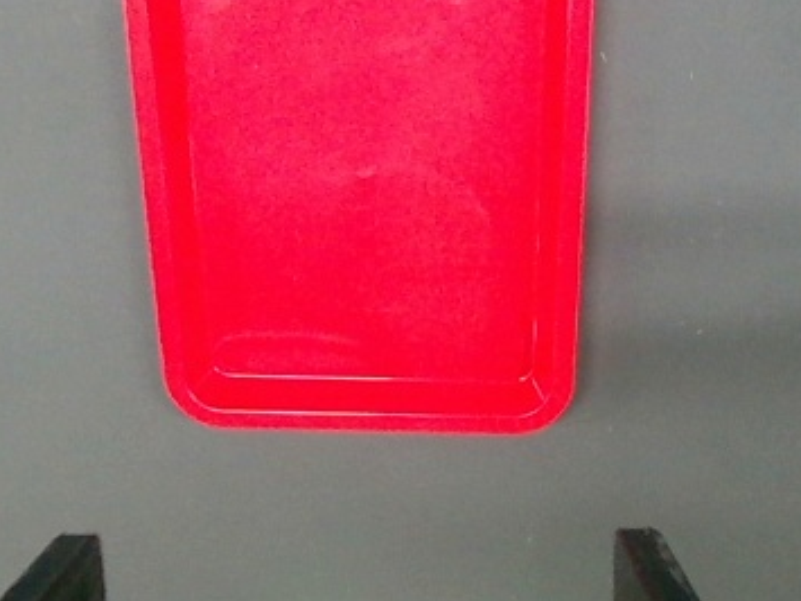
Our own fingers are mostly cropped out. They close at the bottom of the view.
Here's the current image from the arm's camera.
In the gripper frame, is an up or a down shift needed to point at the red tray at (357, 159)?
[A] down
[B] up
B
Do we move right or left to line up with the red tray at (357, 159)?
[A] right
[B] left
B
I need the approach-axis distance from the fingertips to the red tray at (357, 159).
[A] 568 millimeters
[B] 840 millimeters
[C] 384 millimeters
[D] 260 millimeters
C
